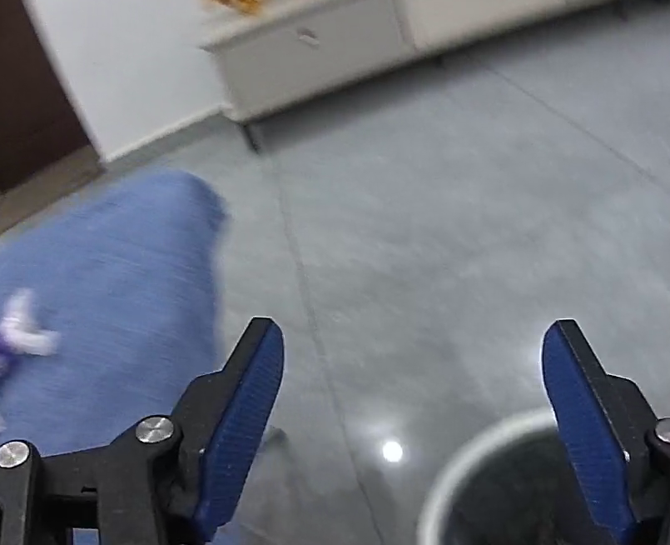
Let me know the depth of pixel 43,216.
I'd estimate 79.1 inches.
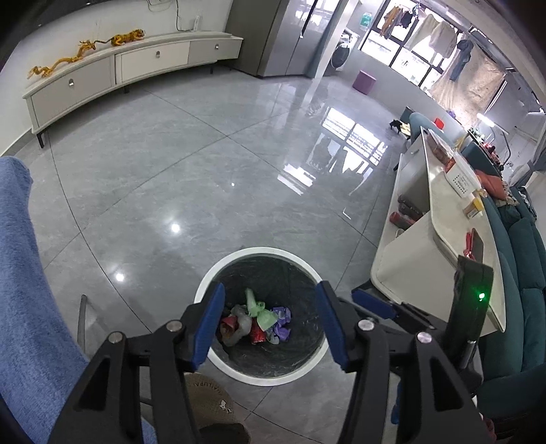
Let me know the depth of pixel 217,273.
I'd estimate 13.4 inches.
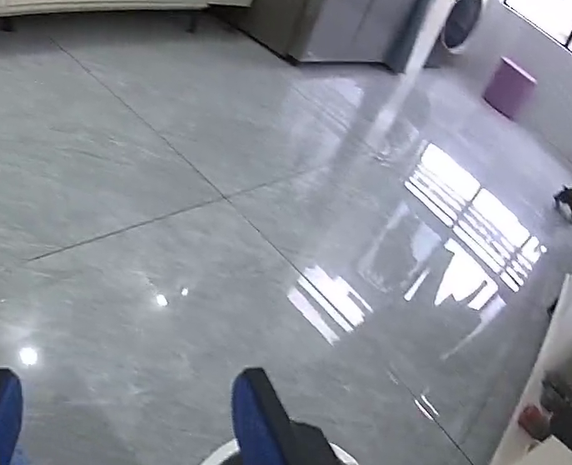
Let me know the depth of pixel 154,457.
I'd estimate 27.3 inches.
